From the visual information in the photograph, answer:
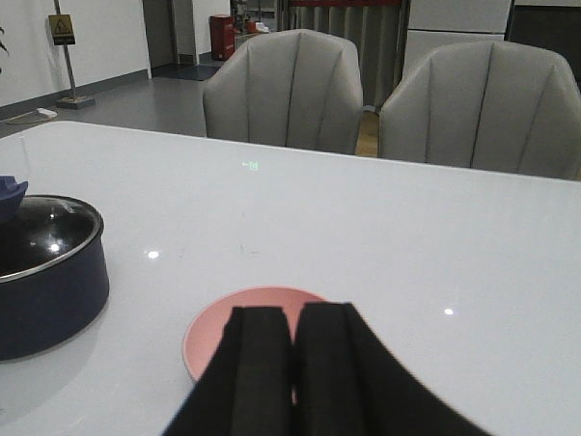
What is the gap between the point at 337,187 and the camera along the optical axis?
0.79m

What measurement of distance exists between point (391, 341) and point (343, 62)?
1030 mm

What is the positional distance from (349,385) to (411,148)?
4.025 feet

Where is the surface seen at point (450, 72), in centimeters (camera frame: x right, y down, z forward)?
(41.2, -37.5, 123.6)

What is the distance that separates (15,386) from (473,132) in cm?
116.8

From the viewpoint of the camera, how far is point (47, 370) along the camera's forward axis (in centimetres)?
41.7

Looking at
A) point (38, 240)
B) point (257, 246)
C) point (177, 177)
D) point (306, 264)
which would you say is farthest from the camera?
point (177, 177)

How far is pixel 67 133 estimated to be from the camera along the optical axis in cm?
103.7

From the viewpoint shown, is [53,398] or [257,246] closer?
[53,398]

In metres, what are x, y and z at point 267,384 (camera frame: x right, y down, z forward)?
(-0.004, 0.029, 0.083)

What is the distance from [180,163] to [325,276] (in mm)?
441

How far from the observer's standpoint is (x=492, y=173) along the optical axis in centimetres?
85.0

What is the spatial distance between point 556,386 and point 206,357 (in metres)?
0.30

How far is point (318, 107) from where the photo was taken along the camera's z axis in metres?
1.38

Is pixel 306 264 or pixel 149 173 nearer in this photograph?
pixel 306 264

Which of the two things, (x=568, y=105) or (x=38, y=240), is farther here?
(x=568, y=105)

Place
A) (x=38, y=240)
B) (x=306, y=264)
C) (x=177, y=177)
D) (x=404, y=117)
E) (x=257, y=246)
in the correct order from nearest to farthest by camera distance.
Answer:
(x=38, y=240)
(x=306, y=264)
(x=257, y=246)
(x=177, y=177)
(x=404, y=117)

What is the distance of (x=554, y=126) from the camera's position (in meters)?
1.11

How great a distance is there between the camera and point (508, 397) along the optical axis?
0.40m

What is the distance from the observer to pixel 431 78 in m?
1.24

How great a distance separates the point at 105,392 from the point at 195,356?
0.10 metres

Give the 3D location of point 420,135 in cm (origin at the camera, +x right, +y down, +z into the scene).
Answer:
(34.0, -21.6, 125.2)

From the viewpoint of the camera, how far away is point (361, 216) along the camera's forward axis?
2.271 feet
